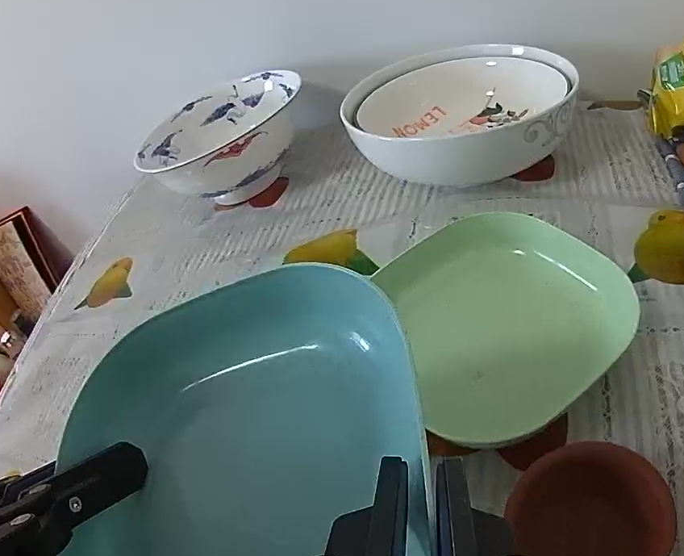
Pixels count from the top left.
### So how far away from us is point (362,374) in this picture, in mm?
155 millimetres

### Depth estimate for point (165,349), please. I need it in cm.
19.0 centimetres

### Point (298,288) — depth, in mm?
171 millimetres

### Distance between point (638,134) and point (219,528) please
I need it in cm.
43.5 centimetres

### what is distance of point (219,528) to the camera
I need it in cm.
14.8 centimetres

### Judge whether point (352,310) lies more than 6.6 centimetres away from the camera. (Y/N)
Y

